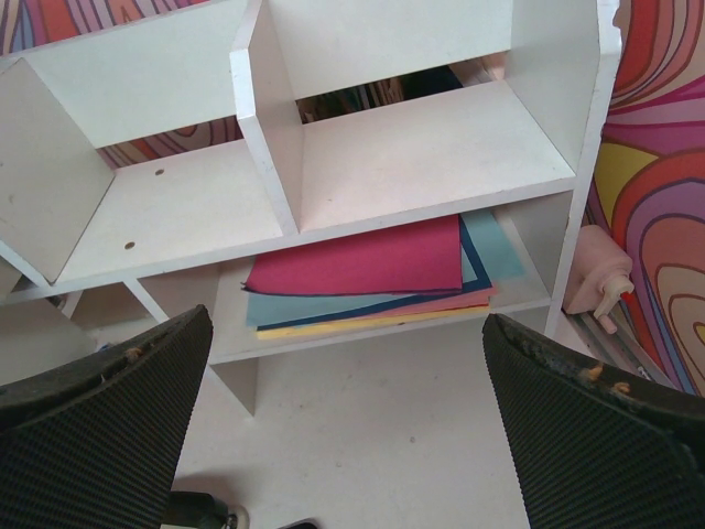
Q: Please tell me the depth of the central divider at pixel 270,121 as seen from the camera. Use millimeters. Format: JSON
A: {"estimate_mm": 266}
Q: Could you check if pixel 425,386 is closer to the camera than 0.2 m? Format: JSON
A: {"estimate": false}
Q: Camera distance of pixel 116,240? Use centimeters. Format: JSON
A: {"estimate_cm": 33.4}
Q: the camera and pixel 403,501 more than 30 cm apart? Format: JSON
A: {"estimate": true}
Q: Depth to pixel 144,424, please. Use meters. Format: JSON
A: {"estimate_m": 0.103}
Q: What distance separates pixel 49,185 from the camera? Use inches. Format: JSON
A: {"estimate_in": 12.8}
